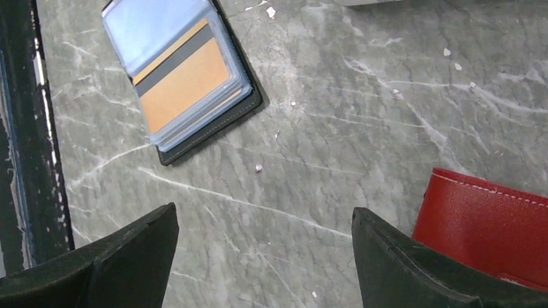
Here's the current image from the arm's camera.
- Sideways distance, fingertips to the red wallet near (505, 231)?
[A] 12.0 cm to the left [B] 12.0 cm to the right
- B
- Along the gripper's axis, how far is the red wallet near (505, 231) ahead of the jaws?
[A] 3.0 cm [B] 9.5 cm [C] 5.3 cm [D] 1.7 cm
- D
